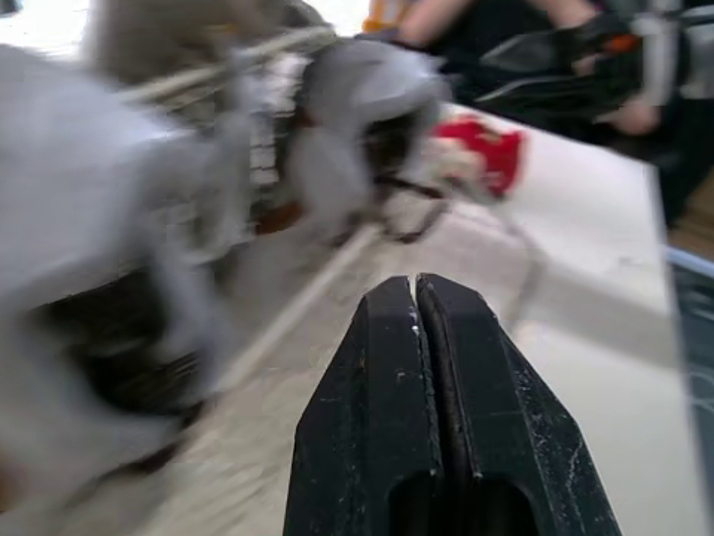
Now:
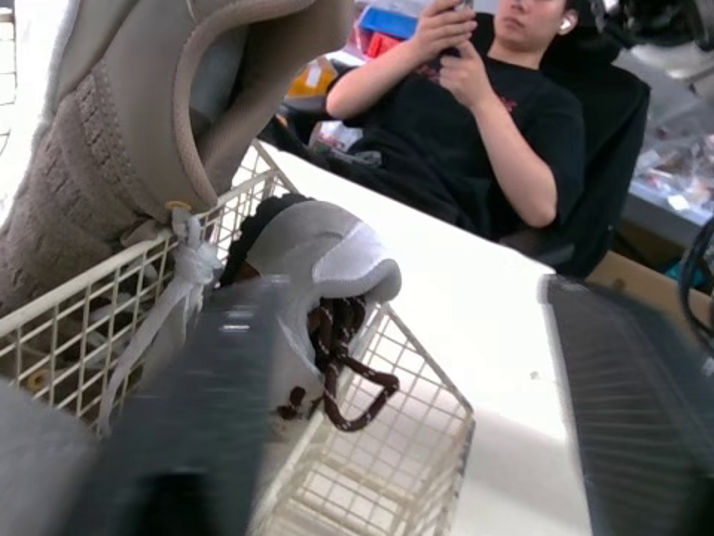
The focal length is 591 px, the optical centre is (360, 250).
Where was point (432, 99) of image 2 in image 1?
[511, 13]
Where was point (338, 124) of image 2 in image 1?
[416, 54]
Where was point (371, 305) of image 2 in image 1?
[419, 133]
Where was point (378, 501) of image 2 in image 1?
hidden
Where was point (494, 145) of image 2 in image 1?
hidden
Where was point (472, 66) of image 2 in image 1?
out of view
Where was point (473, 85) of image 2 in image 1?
out of view
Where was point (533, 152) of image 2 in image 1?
hidden
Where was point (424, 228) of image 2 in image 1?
hidden
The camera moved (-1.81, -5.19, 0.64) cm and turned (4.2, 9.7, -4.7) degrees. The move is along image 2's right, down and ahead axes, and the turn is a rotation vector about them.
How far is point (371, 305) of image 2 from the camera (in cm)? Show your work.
In image 1: (419, 133)
Lens distortion: small
Corrected for the turn = (419, 133) rotated by (-4.2, -9.7, 4.7) degrees = (326, 179)
Parallax in y = 179 - 305 = -126 px
Pixels from centre = 179 - 250 = -71 px
Depth = (focal length * move down - pixels from centre * move ahead) / parallax = (591 * (-5.19) - (-71) * 0.64) / (-126) = (-3067.29 - (-45.44)) / (-126) = -3021.85 / (-126) = 24.0 cm
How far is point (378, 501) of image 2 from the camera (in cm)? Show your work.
In image 1: hidden, so can't triangulate
Depth ≈ 37.9 cm
